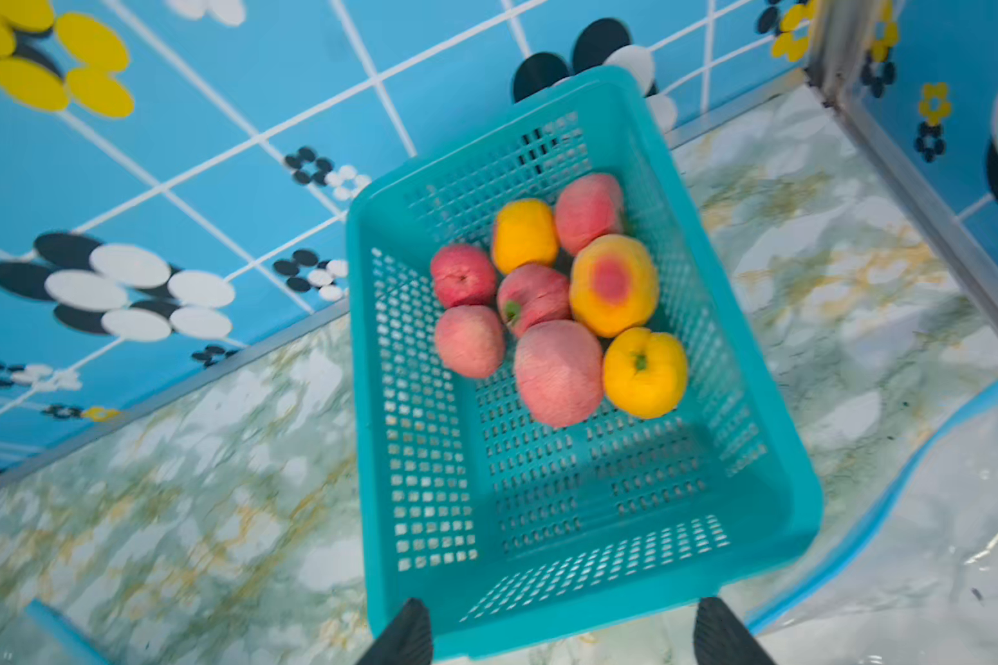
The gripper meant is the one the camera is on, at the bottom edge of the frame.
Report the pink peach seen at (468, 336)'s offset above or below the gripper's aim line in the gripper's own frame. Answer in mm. 43 millimetres down
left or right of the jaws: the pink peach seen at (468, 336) left
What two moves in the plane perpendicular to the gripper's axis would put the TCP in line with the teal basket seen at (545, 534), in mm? 6 millimetres left, then 172 millimetres down
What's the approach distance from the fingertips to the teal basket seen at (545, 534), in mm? ~194 millimetres
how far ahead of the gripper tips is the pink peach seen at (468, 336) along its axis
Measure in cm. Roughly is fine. ~27 centimetres
